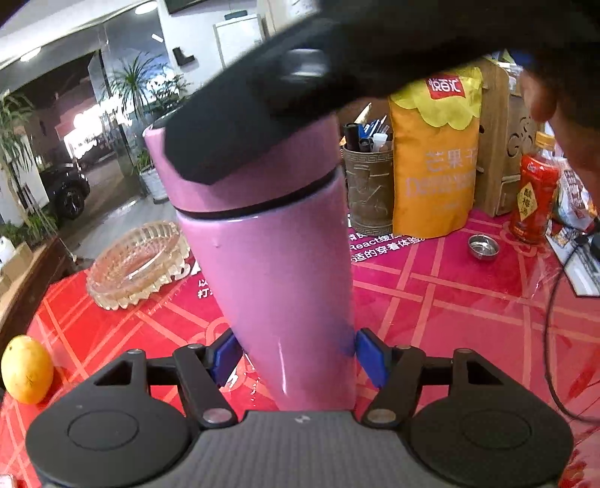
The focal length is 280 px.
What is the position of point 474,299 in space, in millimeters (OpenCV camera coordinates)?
(196, 37, 271)

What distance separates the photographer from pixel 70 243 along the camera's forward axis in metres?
2.465

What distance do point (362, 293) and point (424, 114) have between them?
0.725 ft

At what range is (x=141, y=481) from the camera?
3.5cm

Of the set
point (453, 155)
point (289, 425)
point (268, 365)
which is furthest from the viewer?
point (453, 155)

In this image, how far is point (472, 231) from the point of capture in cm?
36.0

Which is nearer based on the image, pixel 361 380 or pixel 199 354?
pixel 199 354

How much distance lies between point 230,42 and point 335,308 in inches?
124.93

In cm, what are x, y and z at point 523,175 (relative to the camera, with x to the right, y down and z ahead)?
(30.6, -12.4, 27.9)

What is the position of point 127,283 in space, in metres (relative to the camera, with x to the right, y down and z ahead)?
(-0.233, 0.023, 0.328)

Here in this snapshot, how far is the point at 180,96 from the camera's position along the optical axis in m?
2.457

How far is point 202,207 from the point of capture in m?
0.073

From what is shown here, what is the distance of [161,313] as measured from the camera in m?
0.339

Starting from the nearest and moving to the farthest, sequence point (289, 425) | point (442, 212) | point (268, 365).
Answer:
1. point (289, 425)
2. point (268, 365)
3. point (442, 212)

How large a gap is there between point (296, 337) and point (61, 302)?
1.835 ft

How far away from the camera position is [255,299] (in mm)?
92

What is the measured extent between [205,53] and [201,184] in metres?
3.288

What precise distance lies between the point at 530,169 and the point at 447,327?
0.245 meters

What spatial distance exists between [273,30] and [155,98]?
1.446 m

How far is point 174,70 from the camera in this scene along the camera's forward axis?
2.272m

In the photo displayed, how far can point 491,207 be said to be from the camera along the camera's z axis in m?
0.371

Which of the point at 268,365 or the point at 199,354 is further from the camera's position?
the point at 268,365

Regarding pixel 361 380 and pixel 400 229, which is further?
pixel 400 229
